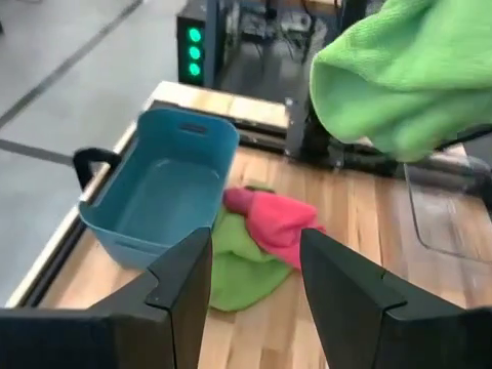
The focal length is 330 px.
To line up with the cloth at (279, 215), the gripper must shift right.
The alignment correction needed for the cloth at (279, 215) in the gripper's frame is 6.9 cm right and 17.4 cm down.
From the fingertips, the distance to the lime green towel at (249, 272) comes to 41.7 cm.
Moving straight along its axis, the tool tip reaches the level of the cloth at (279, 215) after 40.0 cm.
